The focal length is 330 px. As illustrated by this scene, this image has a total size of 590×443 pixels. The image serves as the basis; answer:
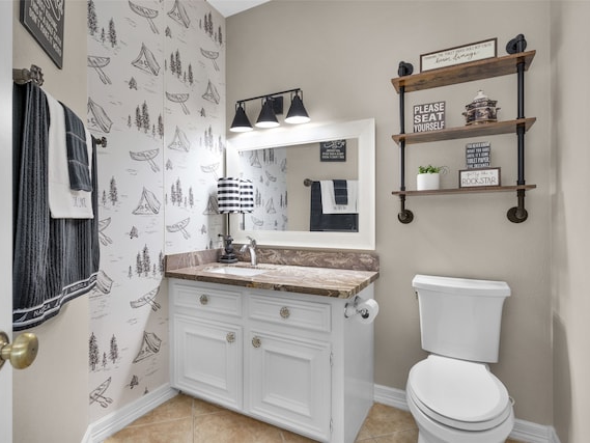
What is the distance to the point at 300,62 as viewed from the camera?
243cm

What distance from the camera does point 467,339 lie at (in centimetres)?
175

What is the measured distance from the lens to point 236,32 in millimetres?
2694

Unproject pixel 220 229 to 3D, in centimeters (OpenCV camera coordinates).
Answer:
(-61, 7, 269)

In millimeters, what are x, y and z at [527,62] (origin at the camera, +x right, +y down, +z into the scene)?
(1172, -801, 1708)

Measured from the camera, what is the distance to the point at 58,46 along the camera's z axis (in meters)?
1.14

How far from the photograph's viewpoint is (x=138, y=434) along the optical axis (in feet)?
6.00

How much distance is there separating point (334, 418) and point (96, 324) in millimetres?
1330

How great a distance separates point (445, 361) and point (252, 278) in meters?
1.09

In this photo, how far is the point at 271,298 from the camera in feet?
5.99

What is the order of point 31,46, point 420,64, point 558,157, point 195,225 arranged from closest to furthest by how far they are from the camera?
point 31,46
point 558,157
point 420,64
point 195,225

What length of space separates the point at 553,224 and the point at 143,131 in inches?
91.9

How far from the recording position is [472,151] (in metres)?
1.88

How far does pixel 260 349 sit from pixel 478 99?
179 cm

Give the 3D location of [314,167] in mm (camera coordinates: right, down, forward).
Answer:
(140, -385, 2380)

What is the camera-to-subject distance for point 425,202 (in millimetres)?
2036

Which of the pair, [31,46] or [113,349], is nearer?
[31,46]

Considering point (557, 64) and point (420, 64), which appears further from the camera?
point (420, 64)

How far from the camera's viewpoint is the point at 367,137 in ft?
7.16

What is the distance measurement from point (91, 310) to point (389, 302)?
5.63 ft

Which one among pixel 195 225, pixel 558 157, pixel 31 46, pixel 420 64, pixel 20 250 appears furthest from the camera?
pixel 195 225

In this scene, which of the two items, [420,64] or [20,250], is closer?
[20,250]

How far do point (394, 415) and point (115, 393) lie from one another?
165cm
